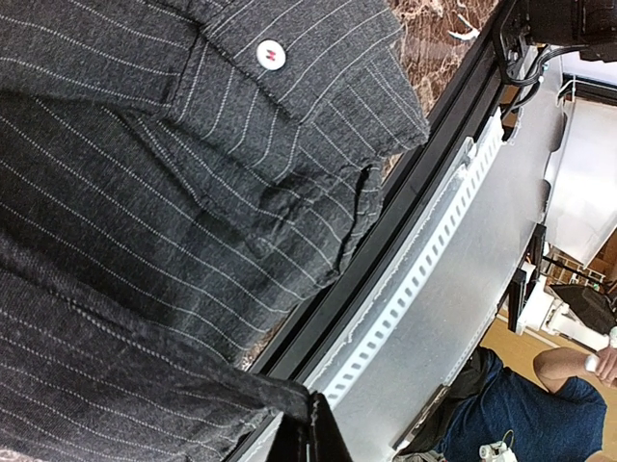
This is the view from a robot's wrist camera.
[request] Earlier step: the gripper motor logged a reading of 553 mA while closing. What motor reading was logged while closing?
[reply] 553 mA
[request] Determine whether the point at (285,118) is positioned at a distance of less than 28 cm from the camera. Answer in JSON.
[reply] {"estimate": true}
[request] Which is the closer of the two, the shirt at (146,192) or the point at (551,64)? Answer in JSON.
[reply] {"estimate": "shirt at (146,192)"}
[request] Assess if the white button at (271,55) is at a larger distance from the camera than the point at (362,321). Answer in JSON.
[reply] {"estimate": false}
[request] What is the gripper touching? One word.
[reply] Fabric
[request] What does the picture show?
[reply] A dark pinstriped garment lies on a brown speckled surface near a black gripper, with metal equipment and part of a person in dark blue to the right.
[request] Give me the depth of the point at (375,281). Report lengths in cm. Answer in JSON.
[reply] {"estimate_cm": 22.9}
